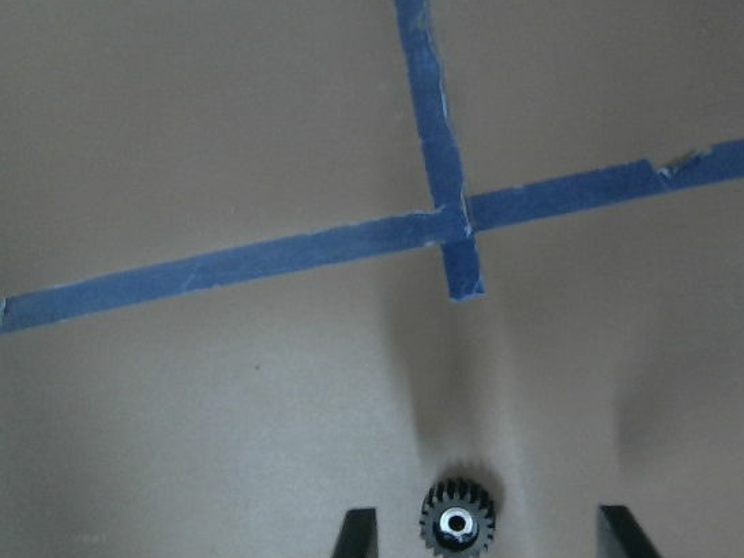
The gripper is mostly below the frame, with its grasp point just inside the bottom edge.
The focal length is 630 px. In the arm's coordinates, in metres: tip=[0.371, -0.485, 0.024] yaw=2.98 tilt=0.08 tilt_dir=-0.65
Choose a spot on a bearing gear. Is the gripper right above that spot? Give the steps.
Bearing gear: at (455, 524)
Where the gripper would land: (485, 509)
Offset right in the picture: about -0.008 m
Offset up in the picture: about -0.005 m
Picture right, in the arm's axes = (cos(yaw), sin(yaw)) = (cos(2.98), sin(2.98)) = (-0.987, 0.161)
Picture up, in the arm's axes = (-sin(yaw), cos(yaw)) = (-0.161, -0.987)
Move = offset right * picture right + offset up * picture up = -0.008 * (-0.987, 0.161) + (-0.005) * (-0.161, -0.987) = (0.009, 0.004) m
Target = tip + move = (0.371, -0.485) + (0.009, 0.004) = (0.380, -0.481) m
Distance to move = sqrt(0.009^2 + 0.004^2) = 0.010 m
Lined up (within 0.02 m)? 0.010 < 0.02, so yes
